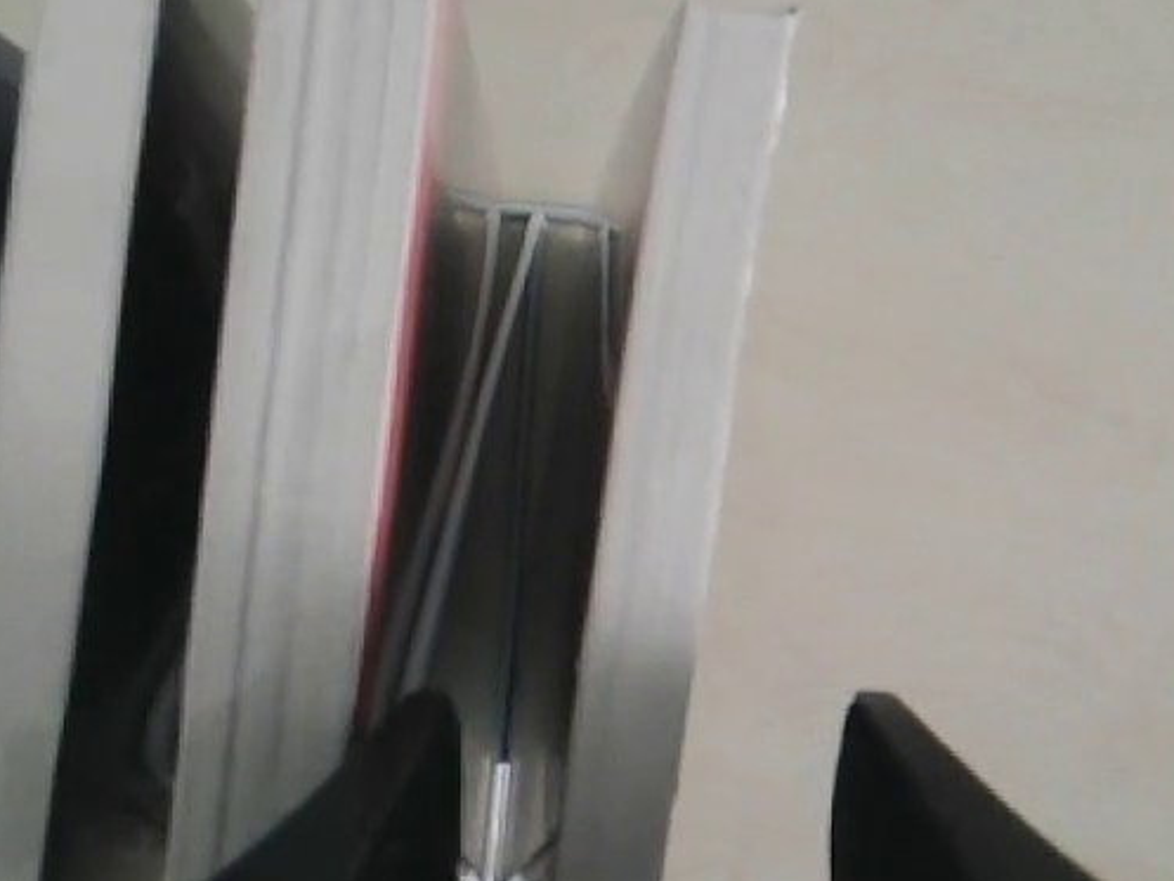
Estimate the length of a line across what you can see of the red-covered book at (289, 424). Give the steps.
True size ≈ 1.7 cm
Edge pixels: (214, 416), (388, 435)
Size in the image = √((388 − 214)² + (435 − 416)²) = 175 px
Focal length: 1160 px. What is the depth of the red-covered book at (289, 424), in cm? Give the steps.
Depth = focal length × true size / size in the image = 1160 × 1.7 / 175 = 11.3 cm
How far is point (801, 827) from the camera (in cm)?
33.3
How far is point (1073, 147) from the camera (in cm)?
32.8
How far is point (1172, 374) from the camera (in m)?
0.33
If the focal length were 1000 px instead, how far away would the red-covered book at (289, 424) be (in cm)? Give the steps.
Depth = focal length × true size / size in the image = 1000 × 1.7 / 175 = 9.7 cm
